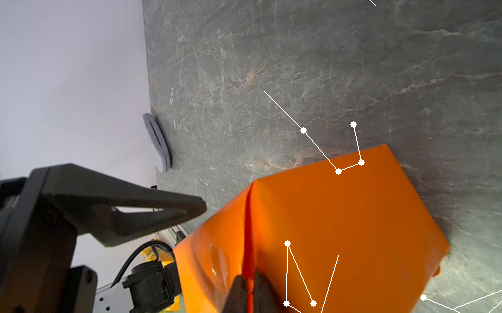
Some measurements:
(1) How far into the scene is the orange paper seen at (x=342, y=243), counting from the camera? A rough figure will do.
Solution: 9 cm.
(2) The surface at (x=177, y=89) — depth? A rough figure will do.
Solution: 45 cm.
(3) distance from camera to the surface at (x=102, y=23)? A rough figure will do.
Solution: 52 cm.
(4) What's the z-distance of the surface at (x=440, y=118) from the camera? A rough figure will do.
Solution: 14 cm.
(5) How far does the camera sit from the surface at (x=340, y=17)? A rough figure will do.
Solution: 18 cm.
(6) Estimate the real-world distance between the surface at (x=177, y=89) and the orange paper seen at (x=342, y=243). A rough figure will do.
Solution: 43 cm.
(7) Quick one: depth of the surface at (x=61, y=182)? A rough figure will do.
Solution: 12 cm.
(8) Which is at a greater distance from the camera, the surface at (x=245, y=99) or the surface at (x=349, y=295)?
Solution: The surface at (x=245, y=99).
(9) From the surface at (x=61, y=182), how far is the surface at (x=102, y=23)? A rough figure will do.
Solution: 55 cm.
